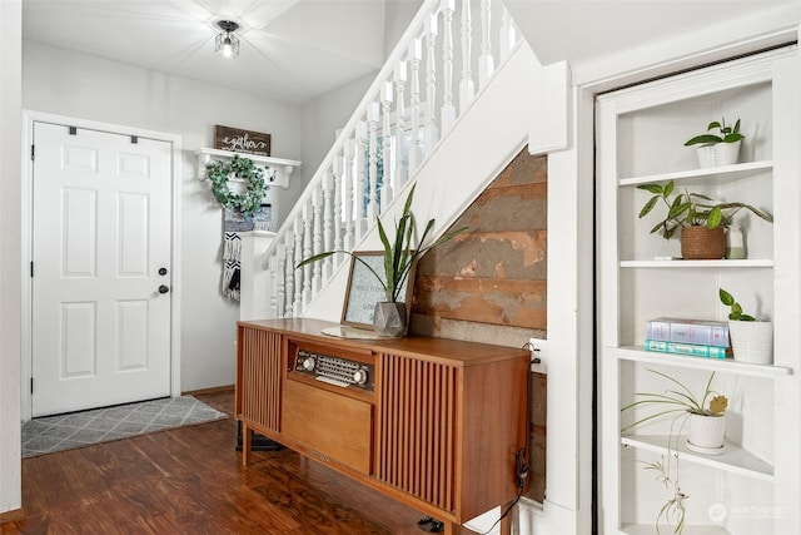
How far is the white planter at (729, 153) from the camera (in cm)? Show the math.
Endpoints: (714, 152), (740, 152)
Actual size: about 8.0 cm
Apparent size = 740 - 714 = 26 px
Focal length: about 530 px
Depth = focal length * actual size / apparent size = 530 * 8.0 / 26 = 163.1 cm
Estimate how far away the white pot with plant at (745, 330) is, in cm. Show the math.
Endpoints: (723, 288), (741, 362)
Actual size: about 22.0 cm
Apparent size = sqrt((741 - 723)^2 + (362 - 288)^2) = 76 px
Depth = focal length * actual size / apparent size = 530 * 22.0 / 76 = 153.4 cm
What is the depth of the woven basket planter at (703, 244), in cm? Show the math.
Endpoints: (680, 242), (726, 242)
Actual size: about 14.3 cm
Apparent size = 726 - 680 = 46 px
Depth = focal length * actual size / apparent size = 530 * 14.3 / 46 = 164.8 cm
